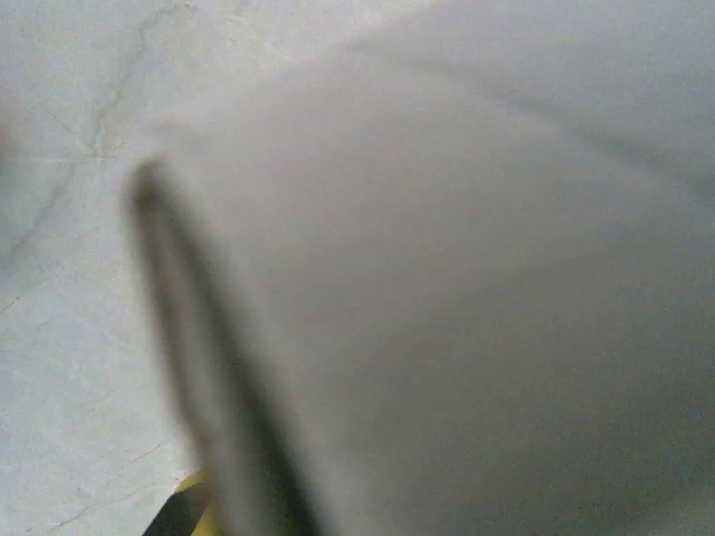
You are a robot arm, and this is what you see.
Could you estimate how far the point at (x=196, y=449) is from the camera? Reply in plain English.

The distance between the camera and the point at (x=196, y=449) comes out to 212 millimetres.

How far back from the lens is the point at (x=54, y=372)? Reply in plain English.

From the lens, the point at (x=54, y=372) is about 192 millimetres away.

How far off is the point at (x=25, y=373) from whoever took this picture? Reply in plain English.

The camera is separated from the point at (x=25, y=373) by 189 millimetres.

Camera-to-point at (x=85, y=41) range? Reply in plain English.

The camera is separated from the point at (x=85, y=41) by 176 millimetres.

